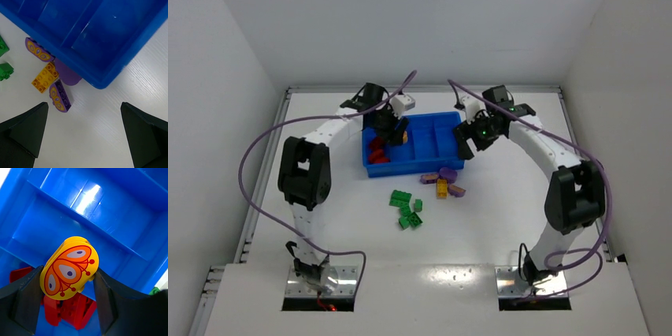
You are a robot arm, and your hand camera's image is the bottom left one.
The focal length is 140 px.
Input: Say which of the yellow brick at pixel (x=70, y=267) and the blue tray at pixel (x=111, y=213) is closer to the gripper's fingertips.
Output: The yellow brick
